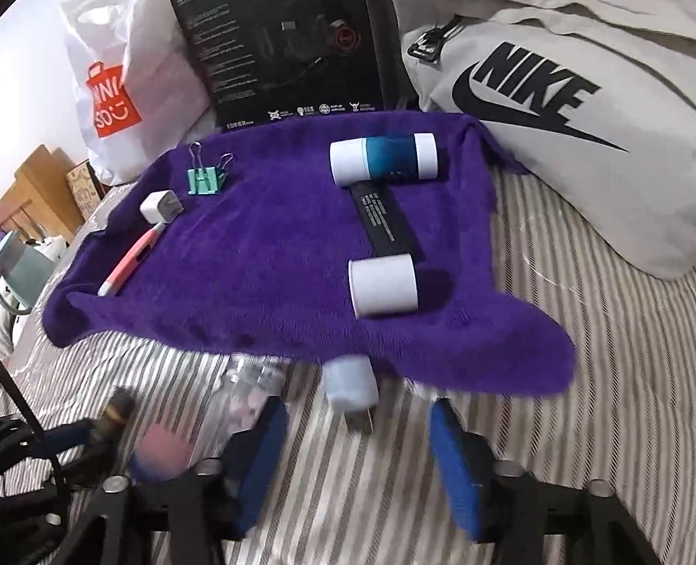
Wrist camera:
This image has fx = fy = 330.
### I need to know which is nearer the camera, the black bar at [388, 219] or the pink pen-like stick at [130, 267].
The black bar

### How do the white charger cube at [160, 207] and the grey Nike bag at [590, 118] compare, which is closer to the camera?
The grey Nike bag

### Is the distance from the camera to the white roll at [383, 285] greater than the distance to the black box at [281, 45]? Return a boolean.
False

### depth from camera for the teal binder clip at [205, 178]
Roughly 28.4 cm

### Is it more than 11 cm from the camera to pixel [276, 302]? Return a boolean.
True

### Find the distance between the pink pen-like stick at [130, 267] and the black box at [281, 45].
Roughly 26.5 cm

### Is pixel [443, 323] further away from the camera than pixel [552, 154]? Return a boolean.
False

